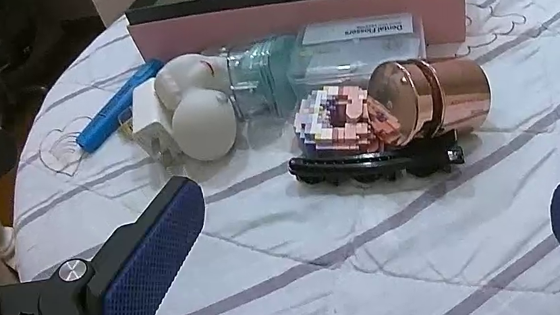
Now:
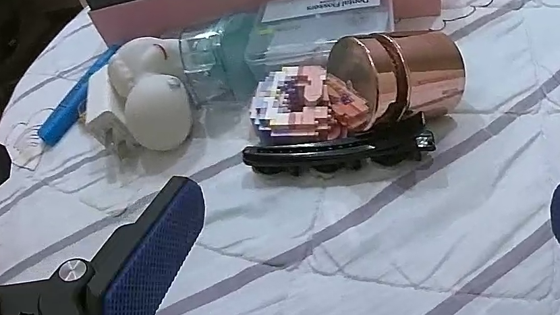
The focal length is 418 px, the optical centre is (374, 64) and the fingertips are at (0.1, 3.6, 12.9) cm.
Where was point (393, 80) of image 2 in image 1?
[430, 101]
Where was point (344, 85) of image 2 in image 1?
[380, 104]
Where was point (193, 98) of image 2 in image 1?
[238, 112]
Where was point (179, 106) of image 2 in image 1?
[225, 120]
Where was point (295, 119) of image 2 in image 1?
[337, 133]
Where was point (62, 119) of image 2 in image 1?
[102, 127]
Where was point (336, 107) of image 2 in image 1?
[374, 124]
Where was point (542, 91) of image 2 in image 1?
[557, 112]
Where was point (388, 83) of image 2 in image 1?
[426, 104]
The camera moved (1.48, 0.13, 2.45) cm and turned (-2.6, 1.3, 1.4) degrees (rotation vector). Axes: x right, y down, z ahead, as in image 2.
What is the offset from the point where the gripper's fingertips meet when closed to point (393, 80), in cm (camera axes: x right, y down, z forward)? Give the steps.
Match in image 1: (430, 101)
Lens distortion: small
Without the rotation = (430, 101) rotated by (2.6, -1.3, -1.4) degrees = (421, 81)
Parallax in x = 421 - 393 = 28 px
Pixels from centre = 421 - 374 = 47 px
Depth = (focal length · move right - pixels from centre · move ahead) / parallax = (418 · 1.48 - 47 · 2.45) / 28 = (618.64 - 115.15) / 28 = 503.49 / 28 = 18.0 cm
Right of the camera = (x - centre x) · depth / focal length = (393 - 374) · 18.0 / 418 = 0.8 cm
Down from the camera = (y - centre y) · depth / focal length = (80 - 64) · 18.0 / 418 = 0.7 cm
From the fingertips = (right, down, depth) - fingertips = (0.8, 0.7, 18.0) - (0.1, 3.6, 12.9) = (0.7, -2.9, 5.1) cm
Is that point where the fingertips would close? no
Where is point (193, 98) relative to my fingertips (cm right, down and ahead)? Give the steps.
Match in image 1: (238, 112)
Lens distortion: too large to triangulate
Depth by eye ≈ 22.9 cm
Right of the camera ≈ -10.7 cm
Down from the camera ≈ 2.0 cm
From the fingertips = (right, down, depth) - fingertips = (-10.7, 2.0, 22.9) - (0.1, 3.6, 12.9) = (-10.8, -1.6, 10.0) cm
Is that point where the fingertips would close? no
